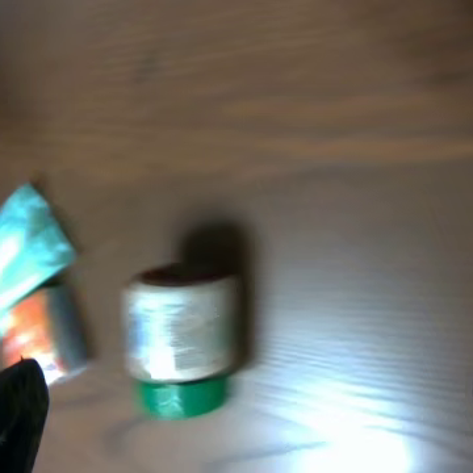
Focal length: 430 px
Moving straight along its axis, the tool tip reaches the level of the green-lidded jar at (x=180, y=294) after 6 inches.
Looking down the gripper's axis, the fingertips are behind the teal packet by 9 inches.
The green-lidded jar at (x=180, y=294) lies to the gripper's left.
